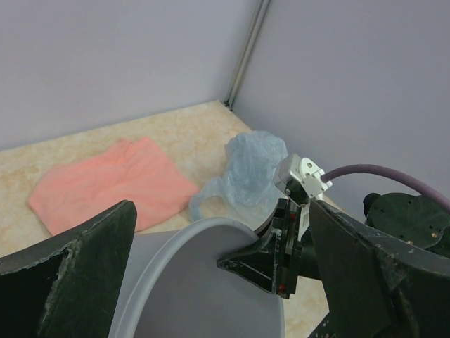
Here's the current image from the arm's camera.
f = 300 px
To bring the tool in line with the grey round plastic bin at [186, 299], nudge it left.
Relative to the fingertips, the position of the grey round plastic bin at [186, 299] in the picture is lower.
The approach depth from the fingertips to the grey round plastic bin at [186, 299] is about 1.6in.
